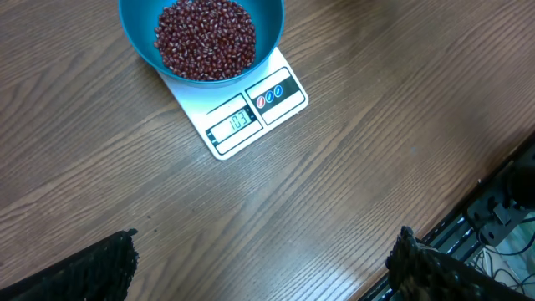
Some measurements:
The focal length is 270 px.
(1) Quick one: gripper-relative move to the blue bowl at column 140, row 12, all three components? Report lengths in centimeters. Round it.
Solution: left by 14 centimetres, up by 8 centimetres, forward by 26 centimetres
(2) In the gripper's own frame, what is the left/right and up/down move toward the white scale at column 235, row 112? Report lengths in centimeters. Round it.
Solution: left by 4 centimetres, down by 4 centimetres
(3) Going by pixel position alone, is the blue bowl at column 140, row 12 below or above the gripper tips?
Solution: above
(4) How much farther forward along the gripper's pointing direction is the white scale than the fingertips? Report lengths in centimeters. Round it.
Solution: approximately 27 centimetres
